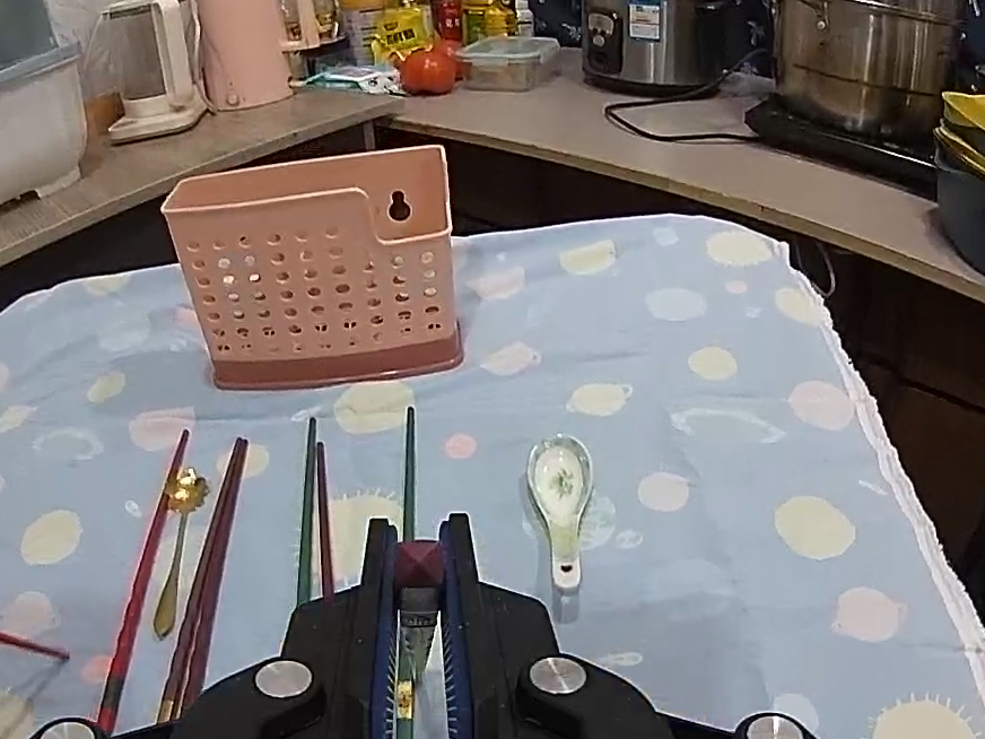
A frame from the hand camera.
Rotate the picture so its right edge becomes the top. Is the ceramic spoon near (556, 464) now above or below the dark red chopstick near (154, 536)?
above
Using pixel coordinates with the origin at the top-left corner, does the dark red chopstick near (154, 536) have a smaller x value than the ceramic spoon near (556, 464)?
yes
